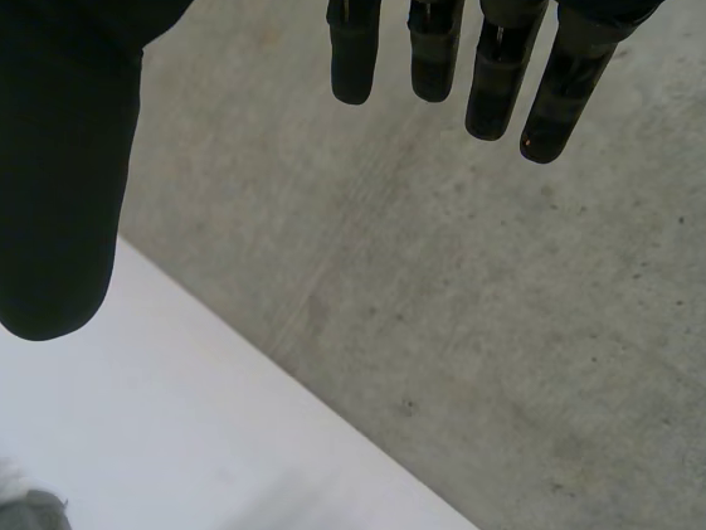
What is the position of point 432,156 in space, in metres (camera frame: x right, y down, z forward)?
(0.103, -0.141, 0.652)

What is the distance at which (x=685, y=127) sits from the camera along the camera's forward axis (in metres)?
0.554

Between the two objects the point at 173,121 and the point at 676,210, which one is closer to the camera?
the point at 676,210

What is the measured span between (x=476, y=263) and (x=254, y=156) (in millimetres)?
361

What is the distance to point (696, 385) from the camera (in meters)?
0.551

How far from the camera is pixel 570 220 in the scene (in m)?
0.595

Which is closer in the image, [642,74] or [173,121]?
[642,74]

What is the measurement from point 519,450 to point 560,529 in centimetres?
10.3

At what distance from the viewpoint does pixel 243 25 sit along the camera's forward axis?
29.47 inches

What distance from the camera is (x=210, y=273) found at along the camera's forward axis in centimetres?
77.4

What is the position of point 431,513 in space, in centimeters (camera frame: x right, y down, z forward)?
(9.7, 31.1, 61.8)

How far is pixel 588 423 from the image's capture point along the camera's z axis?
591 millimetres

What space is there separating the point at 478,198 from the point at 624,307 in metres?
0.211

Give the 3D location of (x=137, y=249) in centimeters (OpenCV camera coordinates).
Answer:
(-36.3, -2.5, 82.1)

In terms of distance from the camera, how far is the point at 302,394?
69.8cm

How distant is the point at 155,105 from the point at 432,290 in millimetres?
547

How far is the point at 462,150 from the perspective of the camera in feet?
2.097

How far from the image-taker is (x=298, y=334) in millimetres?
723

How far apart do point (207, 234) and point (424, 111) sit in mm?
379

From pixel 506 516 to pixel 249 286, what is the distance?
18.48 inches
